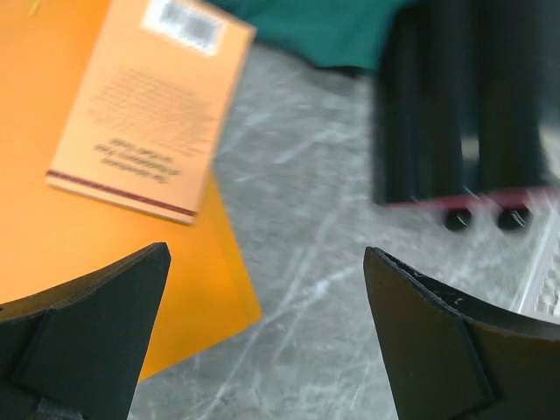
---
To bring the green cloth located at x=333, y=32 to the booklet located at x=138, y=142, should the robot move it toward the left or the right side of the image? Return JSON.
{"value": "left"}

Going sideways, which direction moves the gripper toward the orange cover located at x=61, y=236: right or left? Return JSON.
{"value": "left"}

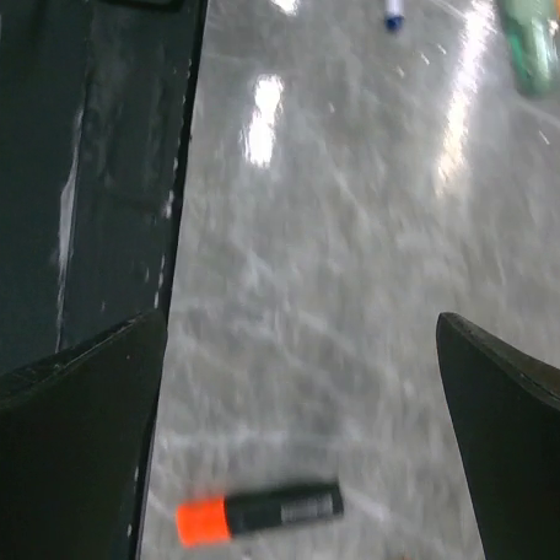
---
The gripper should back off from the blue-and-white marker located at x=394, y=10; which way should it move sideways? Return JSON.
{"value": "left"}

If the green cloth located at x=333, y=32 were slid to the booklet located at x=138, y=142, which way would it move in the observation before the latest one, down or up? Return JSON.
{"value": "down"}

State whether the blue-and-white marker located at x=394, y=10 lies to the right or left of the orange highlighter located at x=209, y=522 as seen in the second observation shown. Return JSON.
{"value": "right"}

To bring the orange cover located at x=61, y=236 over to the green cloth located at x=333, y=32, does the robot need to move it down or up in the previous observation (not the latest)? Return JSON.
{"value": "up"}

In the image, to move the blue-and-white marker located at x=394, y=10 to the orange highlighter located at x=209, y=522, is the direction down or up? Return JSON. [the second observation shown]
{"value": "down"}

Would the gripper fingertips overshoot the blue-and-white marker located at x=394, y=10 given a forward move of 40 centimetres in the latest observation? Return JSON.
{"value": true}

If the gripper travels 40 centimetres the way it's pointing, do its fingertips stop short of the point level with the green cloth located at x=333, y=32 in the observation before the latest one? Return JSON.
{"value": false}

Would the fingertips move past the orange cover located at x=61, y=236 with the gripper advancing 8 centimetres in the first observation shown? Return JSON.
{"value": true}

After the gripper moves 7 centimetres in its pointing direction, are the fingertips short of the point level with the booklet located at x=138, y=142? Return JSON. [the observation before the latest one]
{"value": true}

